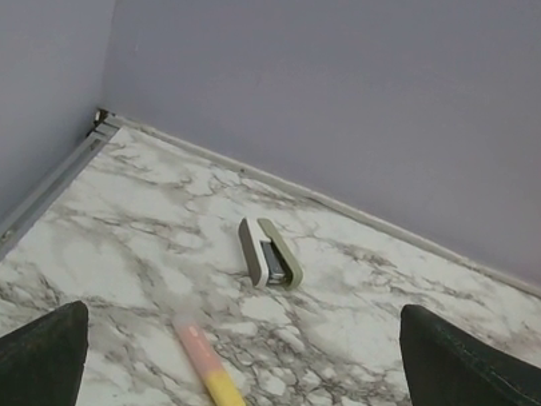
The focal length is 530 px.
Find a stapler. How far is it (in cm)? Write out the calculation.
Position in the image: (273, 266)
Endpoints: (246, 262), (286, 247)
Size in the image = sqrt((286 - 246)^2 + (262 - 247)^2) = 43 px
Physical size: about 5.2 cm
Distance = focal length * physical size / size in the image = 530 * 5.2 / 43 = 64.1 cm
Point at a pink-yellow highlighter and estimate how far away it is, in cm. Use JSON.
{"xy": [205, 359], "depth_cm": 48.5}
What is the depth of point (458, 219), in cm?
81.0
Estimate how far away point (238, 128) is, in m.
0.78
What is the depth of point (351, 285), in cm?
67.3
